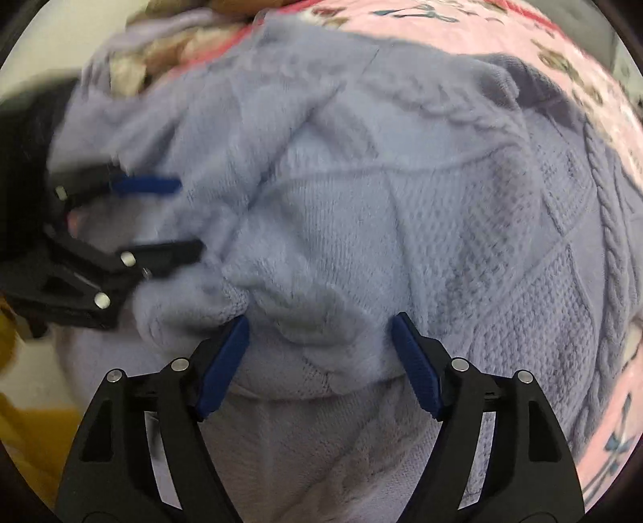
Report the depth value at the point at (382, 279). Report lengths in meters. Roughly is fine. Close to 0.12 meters.
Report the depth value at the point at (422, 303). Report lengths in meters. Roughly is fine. Close to 0.12 meters.
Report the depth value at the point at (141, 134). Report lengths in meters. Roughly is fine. Close to 0.19 meters.
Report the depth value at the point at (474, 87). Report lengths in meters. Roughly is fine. Close to 0.14 meters.
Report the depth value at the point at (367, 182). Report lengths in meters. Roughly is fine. Close to 0.13 meters.
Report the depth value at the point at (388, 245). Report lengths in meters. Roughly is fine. Close to 0.12 meters.
